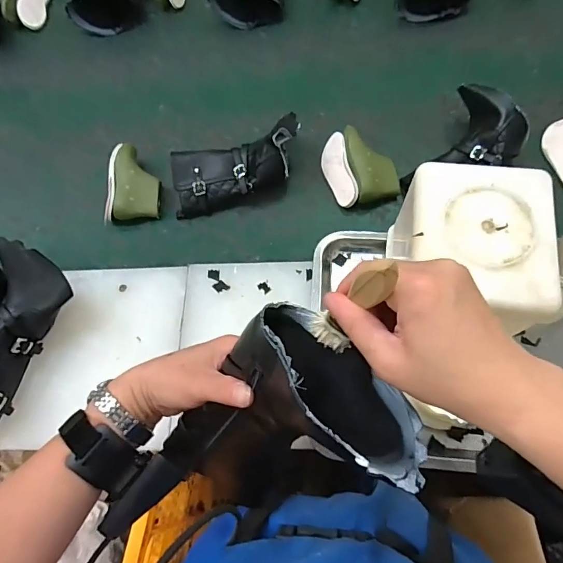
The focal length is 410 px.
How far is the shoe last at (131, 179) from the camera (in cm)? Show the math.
Edges: (126, 143), (126, 221)
Real size ≈ 13.2 cm
Size in the image = 221 − 143 = 78 px
Distance from the camera = focal length × real size ÷ size in the image = 410 × 13.2 ÷ 78 = 69.4 cm
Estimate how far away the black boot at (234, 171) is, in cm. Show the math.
Edges: (171, 170), (299, 127)
Real size ≈ 21.6 cm
Size in the image = √((299 − 171)² + (170 − 127)²) = 135 px
Distance from the camera = focal length × real size ÷ size in the image = 410 × 21.6 ÷ 135 = 65.6 cm
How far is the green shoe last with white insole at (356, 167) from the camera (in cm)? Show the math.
Edges: (347, 125), (385, 199)
Real size ≈ 13.5 cm
Size in the image = √((385 − 347)² + (199 − 125)²) = 83 px
Distance from the camera = focal length × real size ÷ size in the image = 410 × 13.5 ÷ 83 = 66.7 cm
